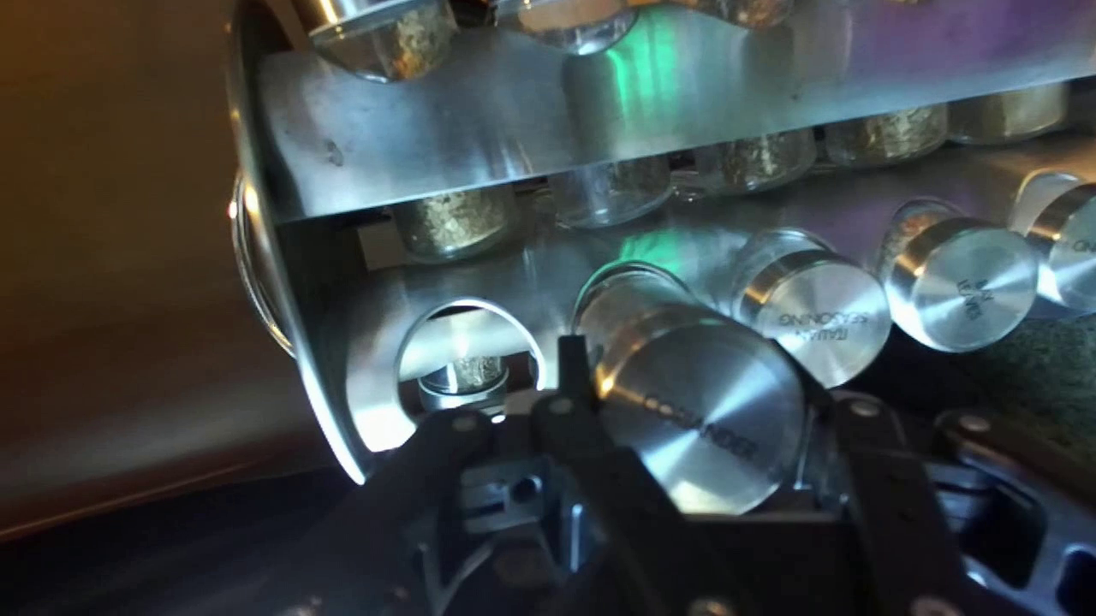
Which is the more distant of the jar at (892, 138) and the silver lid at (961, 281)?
jar
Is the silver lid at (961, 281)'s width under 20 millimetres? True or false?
False.
